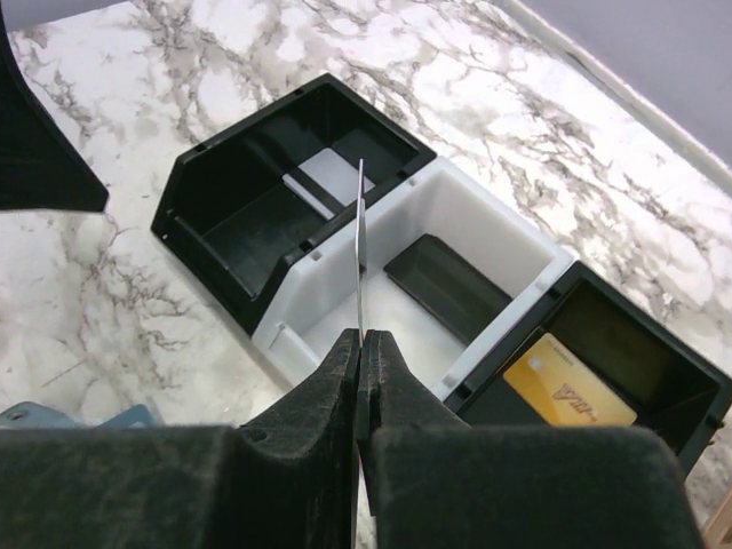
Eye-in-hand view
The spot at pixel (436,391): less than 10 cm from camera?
No
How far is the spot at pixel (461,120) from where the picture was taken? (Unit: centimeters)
49.1
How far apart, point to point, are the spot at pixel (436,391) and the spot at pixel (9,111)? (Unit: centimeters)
23.2
